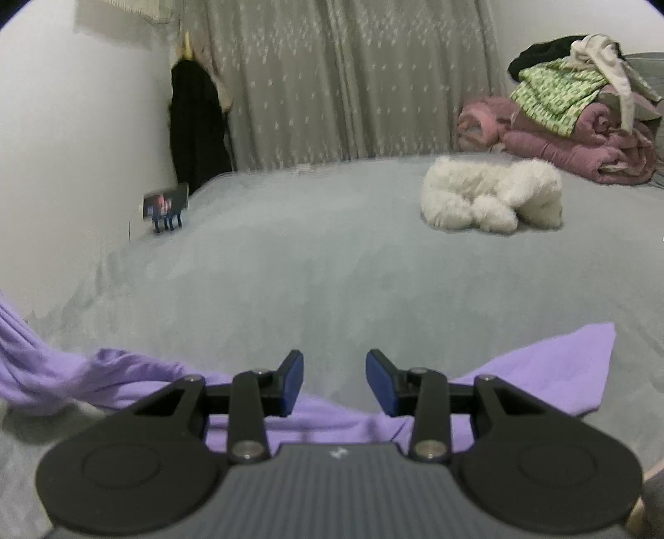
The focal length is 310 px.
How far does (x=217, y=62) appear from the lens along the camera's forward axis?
178.7cm

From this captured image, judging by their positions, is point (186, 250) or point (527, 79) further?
point (527, 79)

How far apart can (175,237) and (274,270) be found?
0.410m

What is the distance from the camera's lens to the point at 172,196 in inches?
30.44

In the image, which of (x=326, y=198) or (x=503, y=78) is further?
(x=503, y=78)

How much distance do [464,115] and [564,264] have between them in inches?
83.69

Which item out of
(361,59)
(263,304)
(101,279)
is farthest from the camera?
(361,59)

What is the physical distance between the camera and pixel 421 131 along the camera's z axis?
2125 millimetres

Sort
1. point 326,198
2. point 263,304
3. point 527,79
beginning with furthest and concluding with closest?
point 527,79 > point 326,198 > point 263,304

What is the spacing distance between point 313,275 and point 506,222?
1.045 feet

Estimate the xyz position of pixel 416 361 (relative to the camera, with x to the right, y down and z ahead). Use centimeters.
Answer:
(6.5, 6.4, 24.8)

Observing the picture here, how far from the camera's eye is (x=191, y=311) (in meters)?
0.366

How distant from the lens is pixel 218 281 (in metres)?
0.430

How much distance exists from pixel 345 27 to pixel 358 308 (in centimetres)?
235.6

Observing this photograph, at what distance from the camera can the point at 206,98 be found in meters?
1.679

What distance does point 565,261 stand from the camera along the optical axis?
13.92 inches

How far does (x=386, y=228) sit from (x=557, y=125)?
0.956m

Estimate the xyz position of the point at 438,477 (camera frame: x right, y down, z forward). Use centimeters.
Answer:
(1.9, 3.6, 4.7)

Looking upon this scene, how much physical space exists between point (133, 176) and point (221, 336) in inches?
70.24

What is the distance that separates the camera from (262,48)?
5.770 feet

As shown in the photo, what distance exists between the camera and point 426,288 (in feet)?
1.132

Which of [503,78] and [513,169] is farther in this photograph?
[503,78]

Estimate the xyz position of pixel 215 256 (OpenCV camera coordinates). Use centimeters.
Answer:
(-22.2, -5.2, 52.6)
